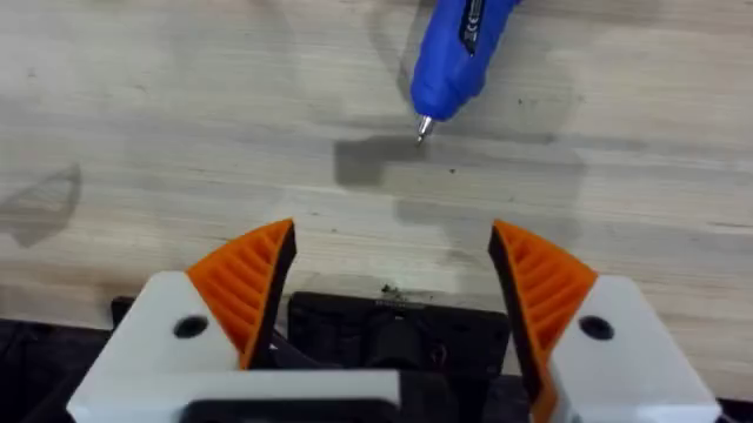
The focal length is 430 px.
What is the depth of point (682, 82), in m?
0.311
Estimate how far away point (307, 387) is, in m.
0.094
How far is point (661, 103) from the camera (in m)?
0.317
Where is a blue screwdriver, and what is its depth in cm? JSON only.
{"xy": [457, 53], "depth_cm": 27.0}
